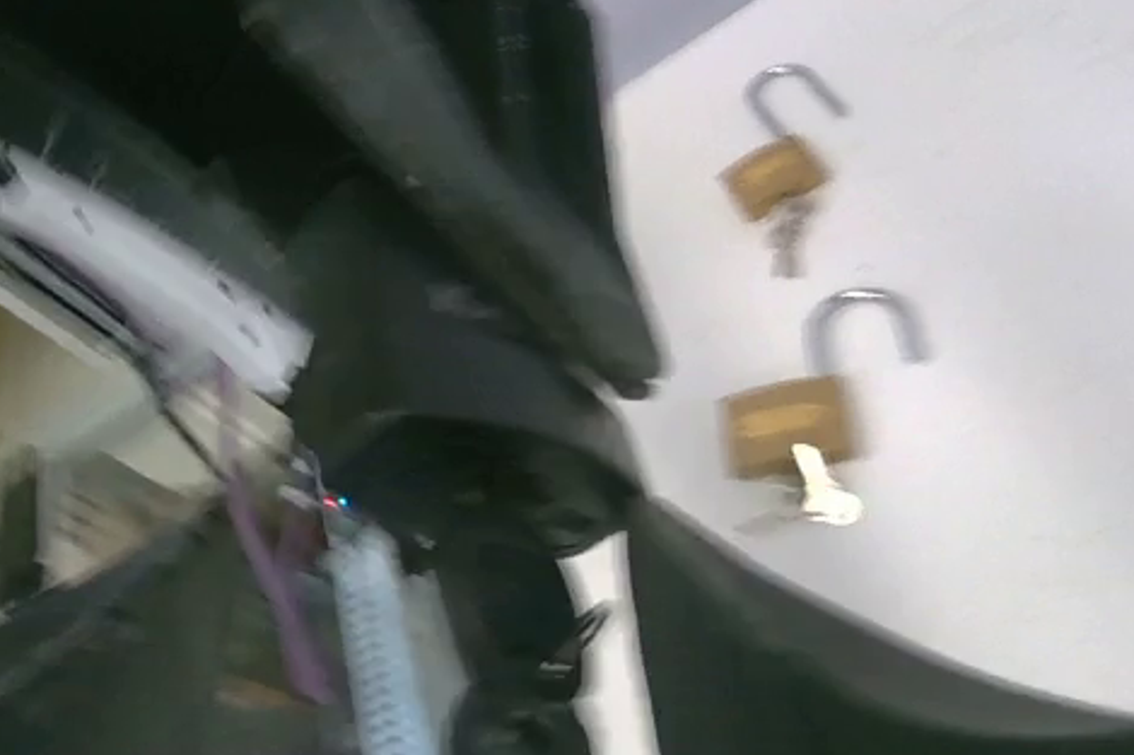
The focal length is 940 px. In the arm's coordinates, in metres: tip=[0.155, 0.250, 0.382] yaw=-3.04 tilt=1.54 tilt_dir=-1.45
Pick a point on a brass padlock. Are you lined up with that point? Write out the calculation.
Brass padlock: at (790, 413)
Spot straight below the gripper: (433, 513)
Offset right in the image ≈ 0.018 m
Offset up in the image ≈ 0.234 m
Image right, in the arm's axes = (cos(yaw), sin(yaw)) = (cos(-3.04), sin(-3.04)) = (-0.995, -0.101)
Image up, in the arm's axes = (-sin(yaw), cos(yaw)) = (0.101, -0.995)
Move = offset right * image right + offset up * image up = 0.018 * (-0.995, -0.101) + 0.234 * (0.101, -0.995) = (0.006, -0.235) m
New position = tip + move = (0.155, 0.250) + (0.006, -0.235) = (0.161, 0.015) m
Length of the move = sqrt(0.006^2 + (-0.235)^2) = 0.235 m
Lined up (within 0.02 m)? 0.235 >= 0.02, so no
